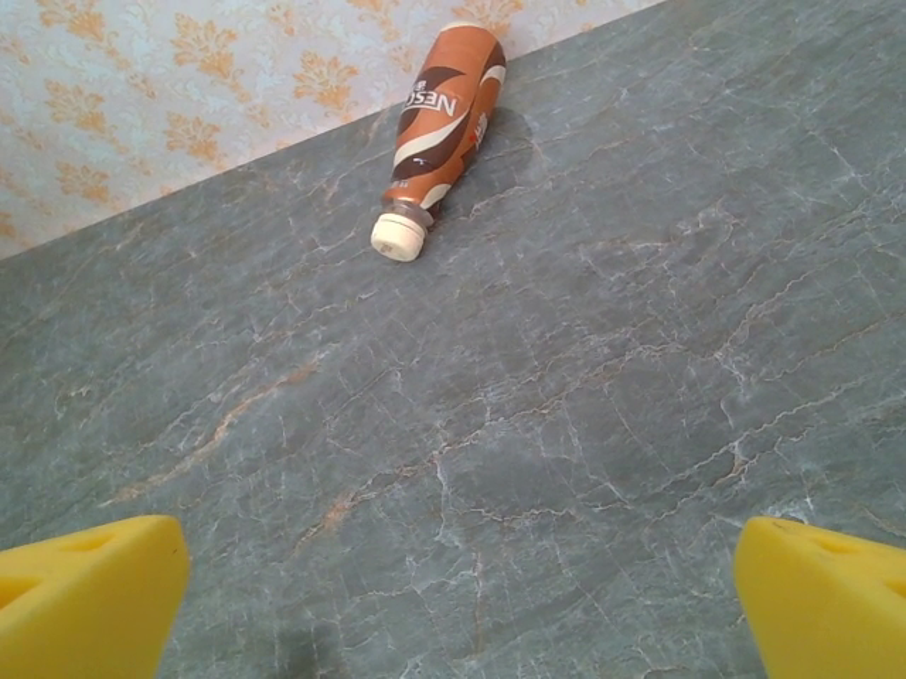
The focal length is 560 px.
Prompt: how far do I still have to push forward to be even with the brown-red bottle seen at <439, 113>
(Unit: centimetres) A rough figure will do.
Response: Approximately 31cm

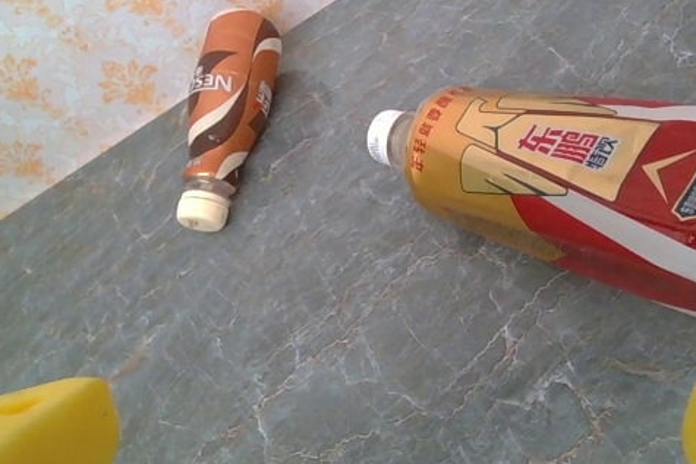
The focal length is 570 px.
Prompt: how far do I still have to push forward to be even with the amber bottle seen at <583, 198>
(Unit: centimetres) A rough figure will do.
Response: Approximately 11cm

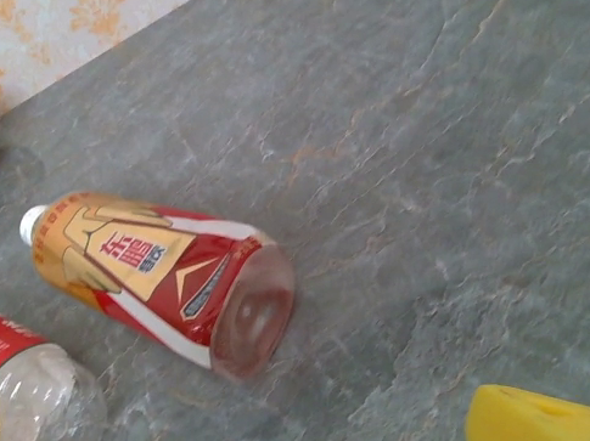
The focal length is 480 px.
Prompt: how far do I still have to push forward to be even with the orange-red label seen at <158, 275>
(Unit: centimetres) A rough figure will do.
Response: Approximately 12cm

